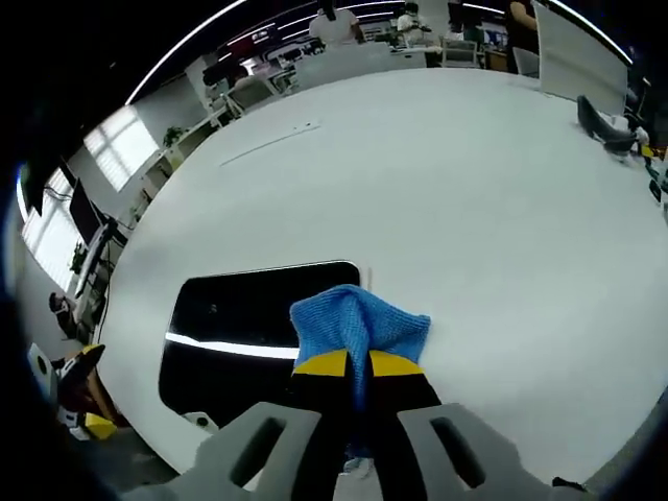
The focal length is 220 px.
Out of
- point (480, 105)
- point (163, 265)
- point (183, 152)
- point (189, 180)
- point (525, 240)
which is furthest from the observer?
point (183, 152)

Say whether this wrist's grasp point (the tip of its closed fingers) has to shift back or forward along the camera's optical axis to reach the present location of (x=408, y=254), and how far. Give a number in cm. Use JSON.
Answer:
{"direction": "forward", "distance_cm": 4.2}

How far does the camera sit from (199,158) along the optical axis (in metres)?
0.61

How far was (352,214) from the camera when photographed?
21.2 centimetres

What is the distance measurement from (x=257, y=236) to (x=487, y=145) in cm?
32.9

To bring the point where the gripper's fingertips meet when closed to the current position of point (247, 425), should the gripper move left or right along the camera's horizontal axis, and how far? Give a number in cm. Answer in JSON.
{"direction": "left", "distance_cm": 4.0}

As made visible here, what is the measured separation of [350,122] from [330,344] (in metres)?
0.40

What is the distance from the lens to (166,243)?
0.32m

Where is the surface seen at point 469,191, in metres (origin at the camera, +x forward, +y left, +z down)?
(0.192, -0.127, -0.064)

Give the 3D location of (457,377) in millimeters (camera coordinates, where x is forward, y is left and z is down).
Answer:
(108, -70, 77)

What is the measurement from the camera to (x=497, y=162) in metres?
0.21

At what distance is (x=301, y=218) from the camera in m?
0.23

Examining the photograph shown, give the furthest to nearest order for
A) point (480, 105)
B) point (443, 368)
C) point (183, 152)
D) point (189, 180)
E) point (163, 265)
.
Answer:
point (183, 152)
point (189, 180)
point (480, 105)
point (163, 265)
point (443, 368)

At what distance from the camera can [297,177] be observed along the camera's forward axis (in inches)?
11.25

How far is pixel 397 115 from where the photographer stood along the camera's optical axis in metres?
0.35

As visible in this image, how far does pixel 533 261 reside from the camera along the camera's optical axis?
5.17 inches

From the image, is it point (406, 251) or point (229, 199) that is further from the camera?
point (229, 199)

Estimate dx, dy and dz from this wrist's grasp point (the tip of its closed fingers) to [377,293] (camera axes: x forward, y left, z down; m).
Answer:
(0.027, -0.012, -0.027)

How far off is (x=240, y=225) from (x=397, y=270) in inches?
8.02

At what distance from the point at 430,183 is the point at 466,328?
15.3 centimetres

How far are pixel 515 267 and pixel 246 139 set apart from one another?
0.64 metres

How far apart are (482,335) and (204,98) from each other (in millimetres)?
4779

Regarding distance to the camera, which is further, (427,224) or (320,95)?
(320,95)

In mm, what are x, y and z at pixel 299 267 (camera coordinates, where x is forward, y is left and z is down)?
(184, 39, 12)

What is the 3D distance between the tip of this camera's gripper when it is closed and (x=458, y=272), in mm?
87

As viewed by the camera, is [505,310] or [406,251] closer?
[505,310]

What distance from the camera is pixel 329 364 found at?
0.292 ft
